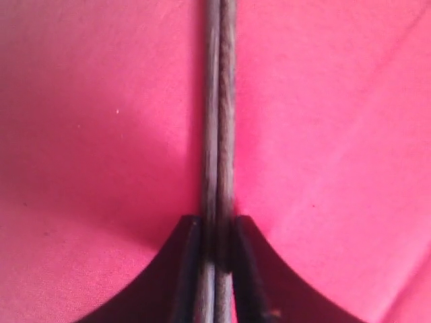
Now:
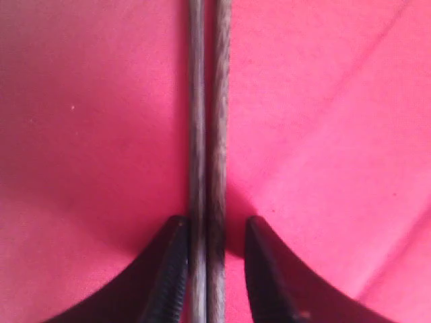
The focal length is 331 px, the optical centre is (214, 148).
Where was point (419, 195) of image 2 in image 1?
out of view
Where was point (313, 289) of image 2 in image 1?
on the gripper
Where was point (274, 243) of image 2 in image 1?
on the gripper
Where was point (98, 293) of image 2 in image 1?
on the gripper
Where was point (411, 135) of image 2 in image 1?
out of view
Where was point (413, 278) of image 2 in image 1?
out of view
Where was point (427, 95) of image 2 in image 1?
out of view
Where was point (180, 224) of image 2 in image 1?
on the gripper
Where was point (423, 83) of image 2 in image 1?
out of view
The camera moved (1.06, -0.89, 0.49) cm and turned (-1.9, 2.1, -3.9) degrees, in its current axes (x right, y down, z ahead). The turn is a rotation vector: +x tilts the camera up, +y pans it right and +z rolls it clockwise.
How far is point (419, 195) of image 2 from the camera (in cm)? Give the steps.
Match in image 1: out of view, so can't triangulate
Estimated depth ≈ 12.1 cm
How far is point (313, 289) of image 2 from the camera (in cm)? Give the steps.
Match in image 1: it moves with the camera, so can't triangulate
Estimated depth ≈ 7.4 cm
